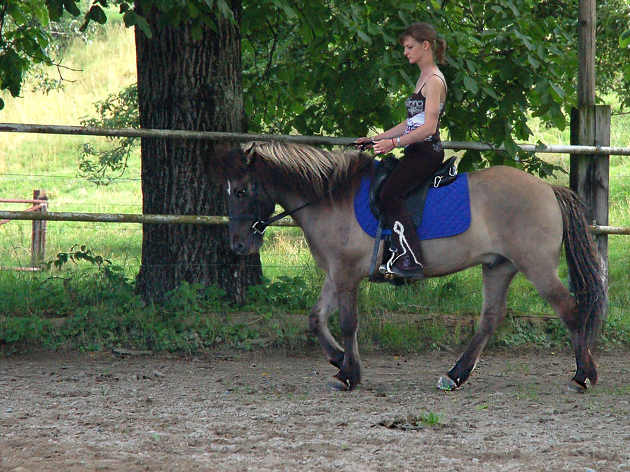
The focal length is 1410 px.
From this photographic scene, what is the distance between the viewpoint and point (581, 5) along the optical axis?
12.5 meters

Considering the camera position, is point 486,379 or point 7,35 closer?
point 486,379

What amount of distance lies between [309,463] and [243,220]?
10.3 feet

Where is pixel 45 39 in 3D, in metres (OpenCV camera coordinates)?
(-2.65, -1.93, 13.88)

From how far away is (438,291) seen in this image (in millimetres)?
12800

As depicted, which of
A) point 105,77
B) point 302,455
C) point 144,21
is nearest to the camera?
point 302,455

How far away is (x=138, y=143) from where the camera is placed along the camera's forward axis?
31393 mm

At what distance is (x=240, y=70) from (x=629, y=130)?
113 feet

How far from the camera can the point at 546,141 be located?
4328cm

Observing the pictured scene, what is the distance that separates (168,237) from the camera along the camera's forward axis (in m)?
11.9

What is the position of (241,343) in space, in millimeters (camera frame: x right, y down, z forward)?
(-593, 863, 11331)

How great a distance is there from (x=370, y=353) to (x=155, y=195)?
7.38 feet

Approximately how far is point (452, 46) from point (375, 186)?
2830mm

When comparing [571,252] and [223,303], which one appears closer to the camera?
[571,252]

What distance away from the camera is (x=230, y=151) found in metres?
9.26

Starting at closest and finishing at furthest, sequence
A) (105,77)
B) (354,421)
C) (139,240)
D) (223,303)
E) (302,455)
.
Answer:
(302,455), (354,421), (223,303), (139,240), (105,77)

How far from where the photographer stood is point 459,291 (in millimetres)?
12916

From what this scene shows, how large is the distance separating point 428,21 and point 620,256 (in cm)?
807

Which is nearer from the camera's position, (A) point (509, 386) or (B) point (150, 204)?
(A) point (509, 386)

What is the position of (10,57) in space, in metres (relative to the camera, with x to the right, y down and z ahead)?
(-2.57, -1.51, 11.92)

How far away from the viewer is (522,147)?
1210 centimetres

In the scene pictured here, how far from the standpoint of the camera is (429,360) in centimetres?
1139

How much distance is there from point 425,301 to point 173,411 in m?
4.76
